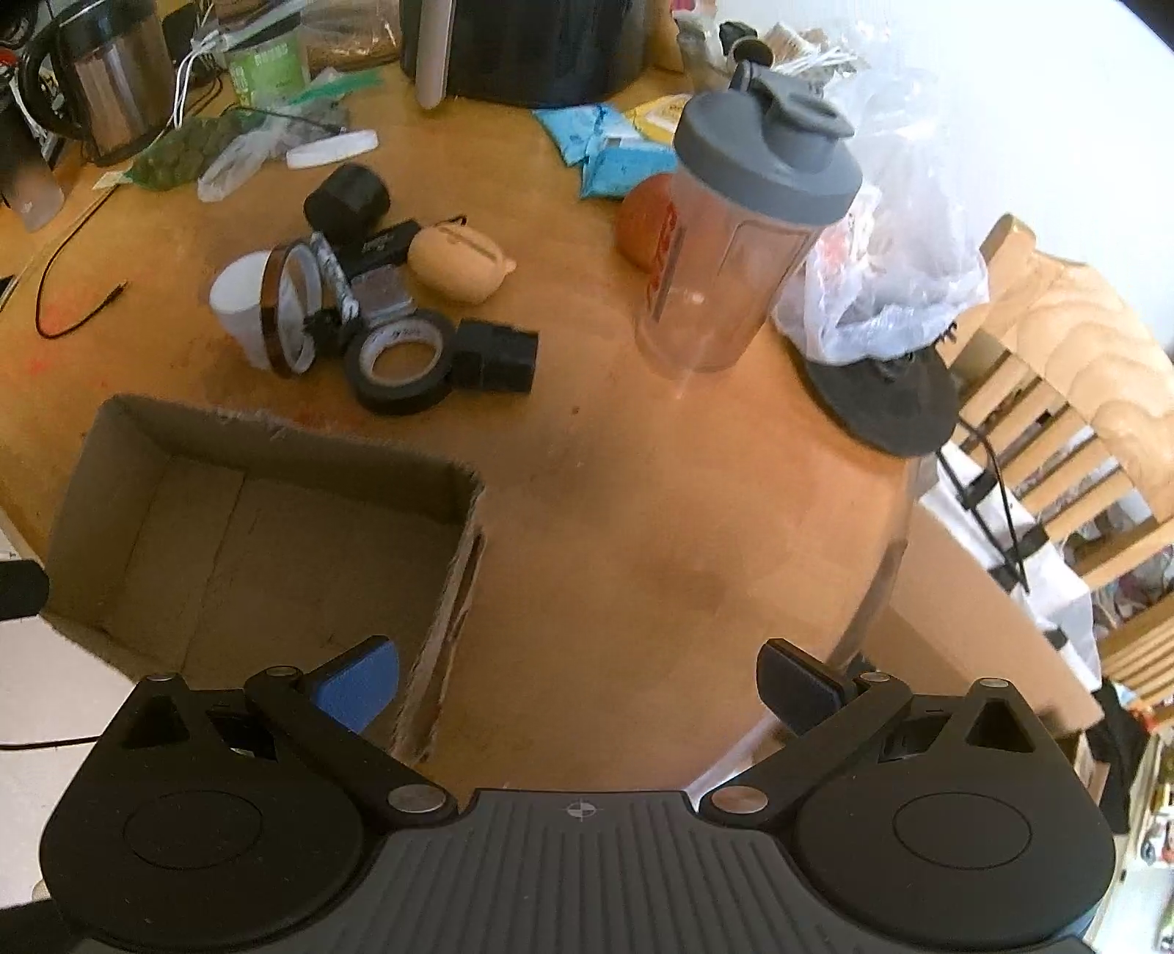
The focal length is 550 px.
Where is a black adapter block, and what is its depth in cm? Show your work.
Pixel: (496, 357)
Endpoints: (453, 352), (535, 363)
Span in the image = sqrt((535 - 453)**2 + (363 - 352)**2) = 83 px
Real span ~ 4.7 cm
Distance from the camera = focal length * real span / span in the image = 550 * 4.7 / 83 = 31.1 cm
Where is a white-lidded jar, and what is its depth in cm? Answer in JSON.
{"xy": [239, 298], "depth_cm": 26.8}
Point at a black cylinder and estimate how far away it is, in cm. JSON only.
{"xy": [347, 197], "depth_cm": 32.1}
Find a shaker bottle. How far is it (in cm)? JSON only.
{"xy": [742, 235], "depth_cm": 22.8}
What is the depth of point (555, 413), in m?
0.333
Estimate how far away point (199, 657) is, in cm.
24.8
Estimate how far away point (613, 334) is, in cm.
36.0
